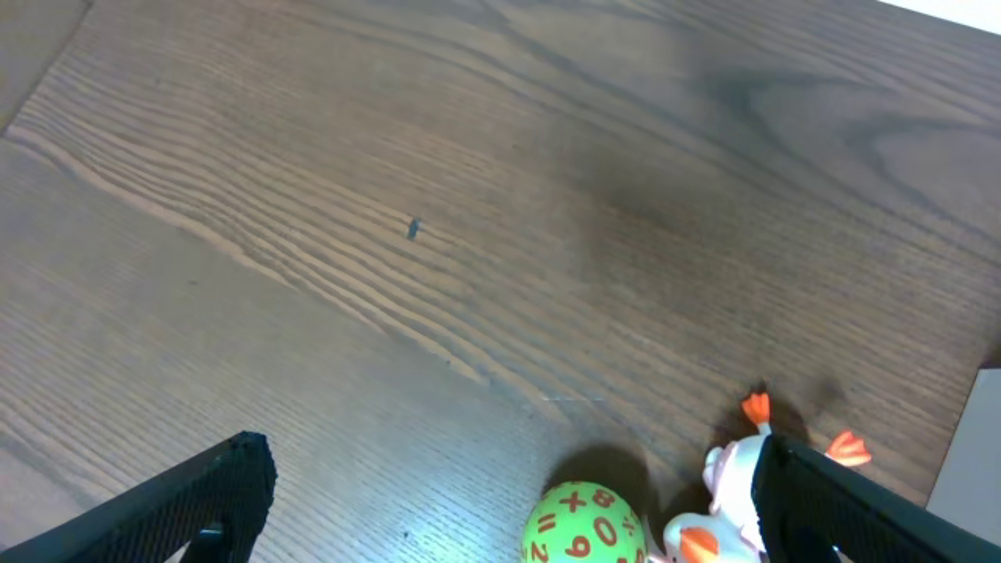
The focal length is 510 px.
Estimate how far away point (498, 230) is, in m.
0.349
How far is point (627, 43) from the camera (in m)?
0.366
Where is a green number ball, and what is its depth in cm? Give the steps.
Position in the image: (587, 529)
Opposite edges: (526, 522), (642, 522)
Span in pixels = 642 - 526 = 116 px
True span ≈ 6.1 cm
Depth = focal length × true span / span in pixels = 510 × 6.1 / 116 = 26.8 cm
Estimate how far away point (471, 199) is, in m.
0.356
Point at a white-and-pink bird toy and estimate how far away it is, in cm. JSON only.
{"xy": [728, 493], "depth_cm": 26.2}
